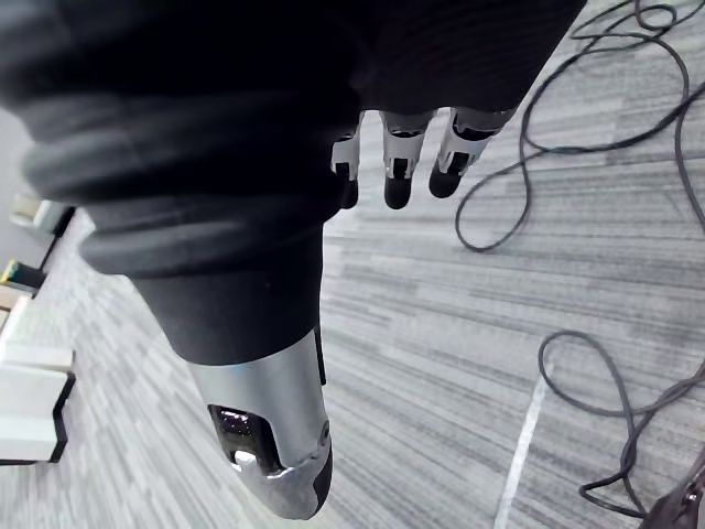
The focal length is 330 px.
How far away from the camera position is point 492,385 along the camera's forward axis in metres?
0.504

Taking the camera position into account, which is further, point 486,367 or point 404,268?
point 404,268

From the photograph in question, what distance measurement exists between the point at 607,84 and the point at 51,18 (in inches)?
29.80

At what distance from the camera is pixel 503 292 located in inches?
21.28

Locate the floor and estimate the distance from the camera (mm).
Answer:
(462, 364), 545 mm

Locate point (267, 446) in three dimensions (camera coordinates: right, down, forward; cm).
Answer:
(-1.6, 3.6, 7.2)

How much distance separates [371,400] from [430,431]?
0.418 ft

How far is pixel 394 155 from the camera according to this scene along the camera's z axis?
0.173 meters

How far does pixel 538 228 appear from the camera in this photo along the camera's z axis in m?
0.541

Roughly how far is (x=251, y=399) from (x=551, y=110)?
744 millimetres

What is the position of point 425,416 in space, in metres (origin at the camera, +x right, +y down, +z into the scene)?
(0.137, 0.230, 0.554)

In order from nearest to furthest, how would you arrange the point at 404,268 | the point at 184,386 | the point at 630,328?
the point at 630,328 → the point at 404,268 → the point at 184,386

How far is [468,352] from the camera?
545 millimetres

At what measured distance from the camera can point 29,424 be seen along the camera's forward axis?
71.36 inches

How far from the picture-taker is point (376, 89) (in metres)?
0.076

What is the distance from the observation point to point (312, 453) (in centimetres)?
7.7

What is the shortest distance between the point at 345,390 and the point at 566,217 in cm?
49.9

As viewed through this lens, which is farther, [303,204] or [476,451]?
[476,451]
